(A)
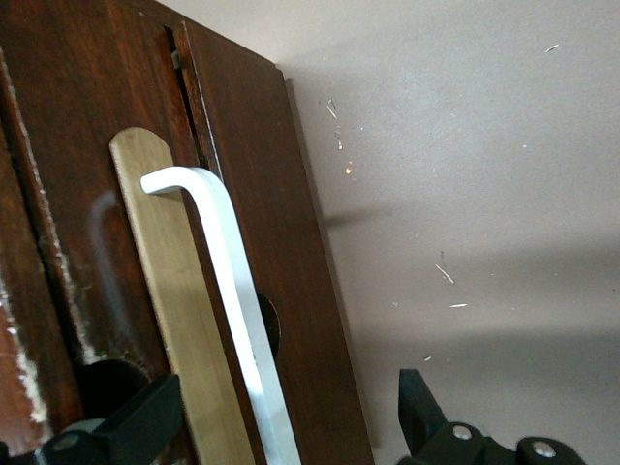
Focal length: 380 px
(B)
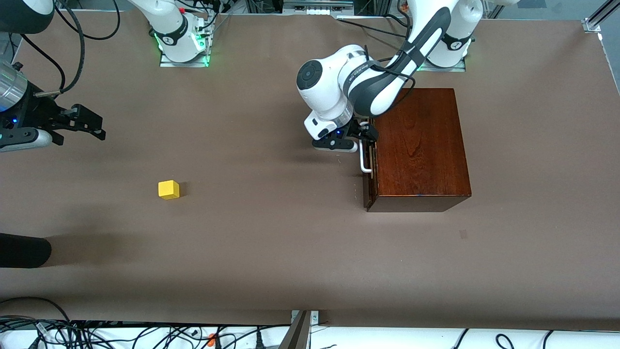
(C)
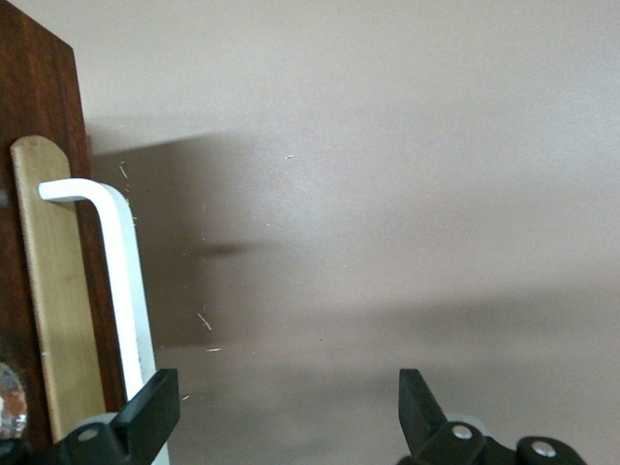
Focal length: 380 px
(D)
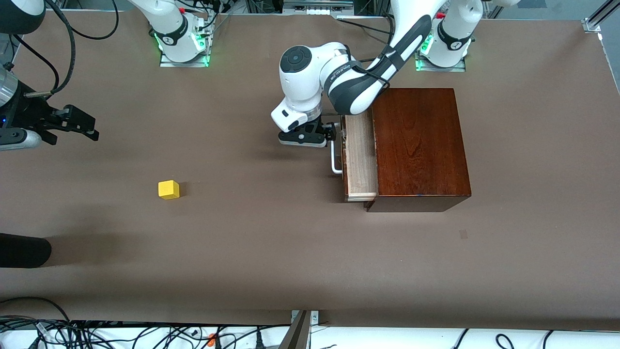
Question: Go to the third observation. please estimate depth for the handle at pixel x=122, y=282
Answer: 15.7 cm

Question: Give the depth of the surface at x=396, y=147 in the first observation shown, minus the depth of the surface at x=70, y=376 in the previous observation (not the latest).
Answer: 8.9 cm

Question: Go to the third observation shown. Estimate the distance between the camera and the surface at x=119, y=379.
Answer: 19.4 cm

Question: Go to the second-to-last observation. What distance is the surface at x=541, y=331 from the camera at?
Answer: 27.5 cm

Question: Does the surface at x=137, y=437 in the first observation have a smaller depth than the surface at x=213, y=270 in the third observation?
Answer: yes

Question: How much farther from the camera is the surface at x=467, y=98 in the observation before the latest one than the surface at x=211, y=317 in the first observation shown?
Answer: 10.9 cm

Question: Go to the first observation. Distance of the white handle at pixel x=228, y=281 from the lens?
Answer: 13.9 cm

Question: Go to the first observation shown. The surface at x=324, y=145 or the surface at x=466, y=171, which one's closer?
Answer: the surface at x=466, y=171

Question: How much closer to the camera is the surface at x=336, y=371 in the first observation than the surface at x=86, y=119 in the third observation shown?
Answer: 5.3 cm

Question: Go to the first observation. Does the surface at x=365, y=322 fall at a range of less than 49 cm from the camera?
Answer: yes

